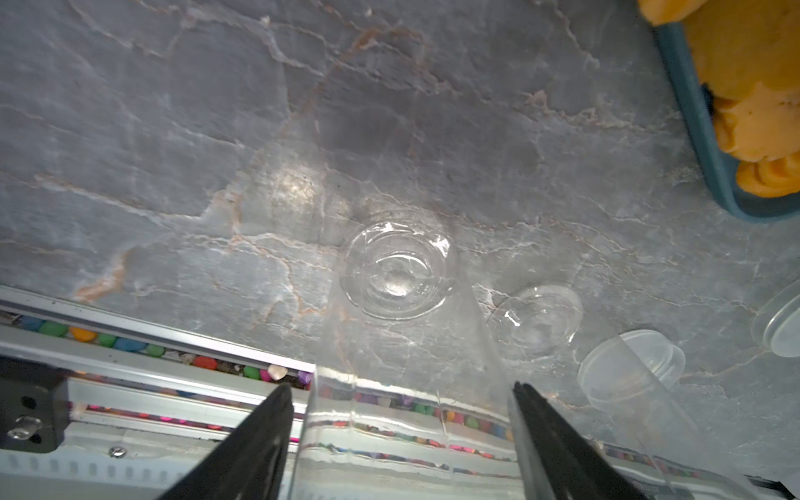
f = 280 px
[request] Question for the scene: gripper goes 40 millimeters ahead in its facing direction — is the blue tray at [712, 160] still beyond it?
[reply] yes
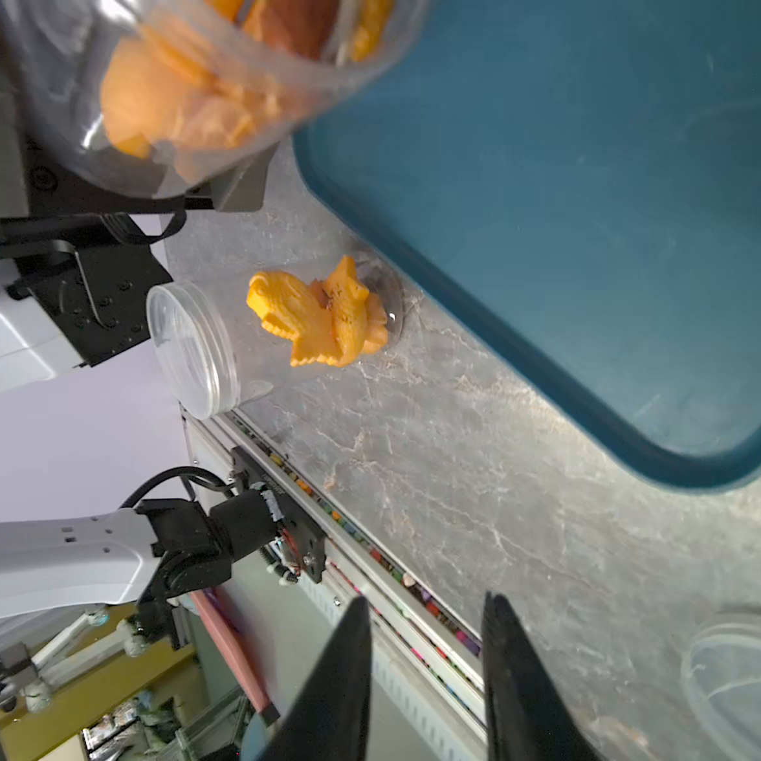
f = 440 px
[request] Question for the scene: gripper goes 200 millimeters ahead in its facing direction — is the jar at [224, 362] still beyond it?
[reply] no
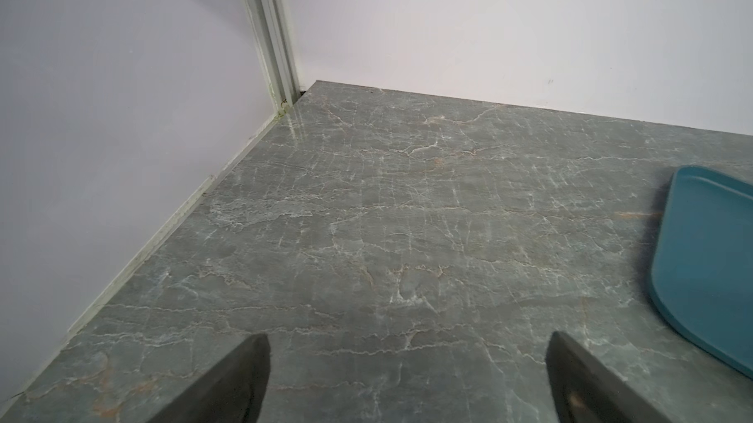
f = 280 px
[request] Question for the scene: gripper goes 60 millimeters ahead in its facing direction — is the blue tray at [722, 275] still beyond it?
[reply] yes
